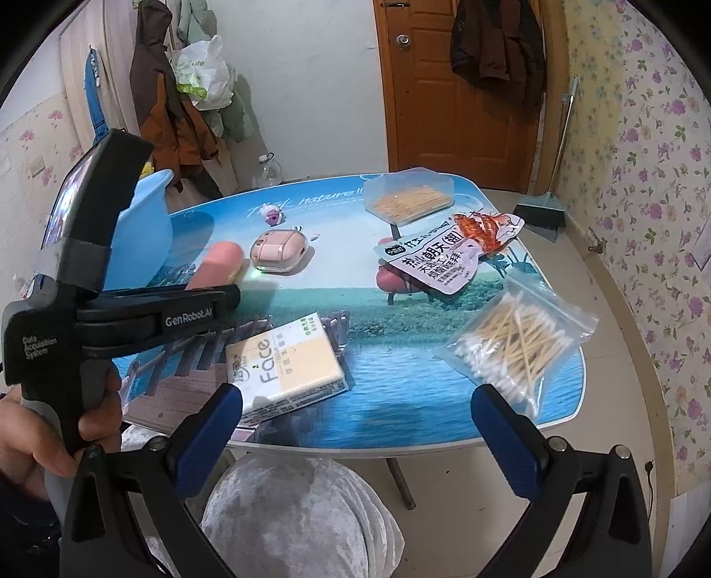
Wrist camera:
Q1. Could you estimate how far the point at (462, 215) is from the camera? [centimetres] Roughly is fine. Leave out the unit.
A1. 26

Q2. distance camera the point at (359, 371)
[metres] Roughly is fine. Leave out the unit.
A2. 0.16

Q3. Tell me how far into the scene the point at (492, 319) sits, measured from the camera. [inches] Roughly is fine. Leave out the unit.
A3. 7

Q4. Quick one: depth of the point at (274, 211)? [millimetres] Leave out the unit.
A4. 288

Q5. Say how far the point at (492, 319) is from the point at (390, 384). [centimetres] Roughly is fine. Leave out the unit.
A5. 8

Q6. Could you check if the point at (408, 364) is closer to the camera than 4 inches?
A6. No.

